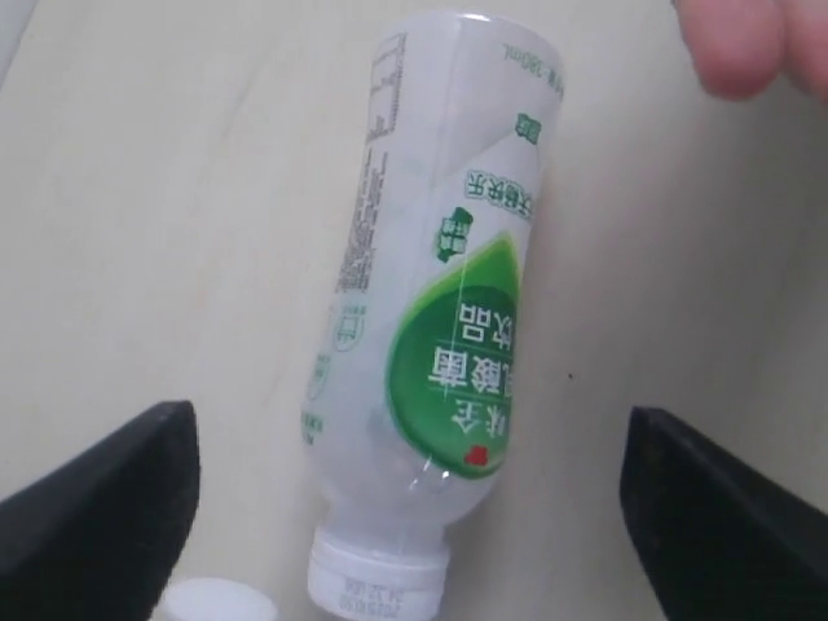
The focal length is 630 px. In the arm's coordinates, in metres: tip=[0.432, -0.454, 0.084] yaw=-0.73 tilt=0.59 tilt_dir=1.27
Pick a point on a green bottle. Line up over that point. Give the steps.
Green bottle: at (428, 325)
Spot straight below the gripper: (470, 434)
Offset right in the picture ≈ -0.010 m
Offset up in the picture ≈ 0.028 m
Picture right, in the arm's axes = (cos(yaw), sin(yaw)) = (cos(-0.73), sin(-0.73)) = (0.745, -0.667)
Picture up, in the arm's axes = (-sin(yaw), cos(yaw)) = (0.667, 0.745)
Move = offset right * picture right + offset up * picture up = -0.010 * (0.745, -0.667) + 0.028 * (0.667, 0.745) = (0.011, 0.028) m
Goal = tip + move = (0.432, -0.454) + (0.011, 0.028) = (0.443, -0.426) m
Distance to move = sqrt(0.011^2 + 0.028^2) = 0.030 m
Lined up before moving (within 0.02 m)? 0.030 >= 0.02, so no
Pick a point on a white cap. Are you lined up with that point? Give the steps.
White cap: at (379, 575)
Spot straight below the gripper: (470, 434)
Offset right in the picture ≈ -0.026 m
Offset up in the picture ≈ -0.038 m
Picture right, in the arm's axes = (cos(yaw), sin(yaw)) = (cos(-0.73), sin(-0.73)) = (0.745, -0.667)
Picture up, in the arm's axes = (-sin(yaw), cos(yaw)) = (0.667, 0.745)
Move = offset right * picture right + offset up * picture up = -0.026 * (0.745, -0.667) + (-0.038) * (0.667, 0.745) = (-0.045, -0.011) m
Goal = tip + move = (0.432, -0.454) + (-0.045, -0.011) = (0.387, -0.465) m
Distance to move = sqrt((-0.045)^2 + (-0.011)^2) = 0.046 m
Lined up (within 0.02 m)? 0.046 >= 0.02, so no
